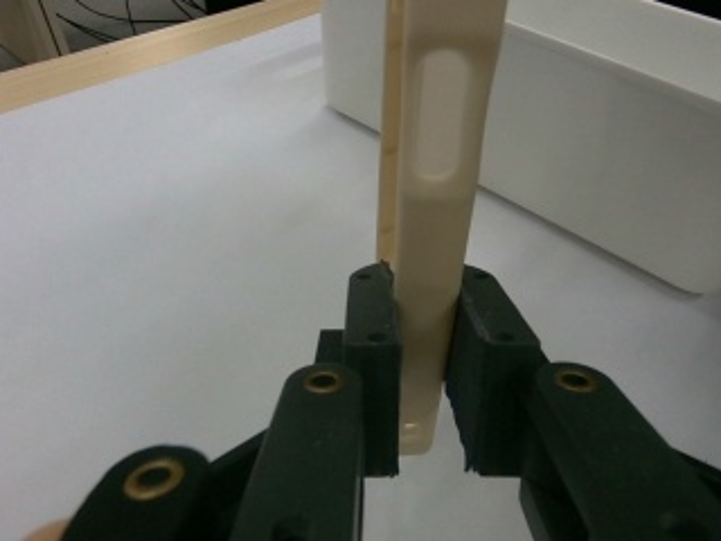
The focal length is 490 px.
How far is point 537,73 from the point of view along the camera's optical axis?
0.225 metres

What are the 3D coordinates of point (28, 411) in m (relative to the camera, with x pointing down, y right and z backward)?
(0.052, -0.124, -0.185)

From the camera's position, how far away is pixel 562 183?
0.248 meters

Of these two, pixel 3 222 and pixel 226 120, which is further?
pixel 226 120

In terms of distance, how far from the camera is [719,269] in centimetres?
22.1

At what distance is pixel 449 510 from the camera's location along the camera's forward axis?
0.171 meters

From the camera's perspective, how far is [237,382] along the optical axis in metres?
0.200

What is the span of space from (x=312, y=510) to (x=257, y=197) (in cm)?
24.3

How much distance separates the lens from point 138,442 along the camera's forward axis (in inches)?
7.10

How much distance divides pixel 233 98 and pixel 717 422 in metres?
0.339

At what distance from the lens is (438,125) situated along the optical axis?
72 millimetres

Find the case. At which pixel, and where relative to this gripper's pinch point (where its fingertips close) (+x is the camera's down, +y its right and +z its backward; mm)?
(440, 158), offset (-25, -1, 38)

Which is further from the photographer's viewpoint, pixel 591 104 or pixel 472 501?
pixel 591 104

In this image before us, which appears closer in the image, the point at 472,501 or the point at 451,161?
the point at 451,161

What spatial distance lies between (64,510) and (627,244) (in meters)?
0.264

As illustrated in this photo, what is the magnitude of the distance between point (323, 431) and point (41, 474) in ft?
0.522

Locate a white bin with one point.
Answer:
(622, 145)

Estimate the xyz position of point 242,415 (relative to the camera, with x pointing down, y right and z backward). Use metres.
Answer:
(0.056, -0.045, -0.190)

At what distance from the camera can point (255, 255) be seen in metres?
0.247
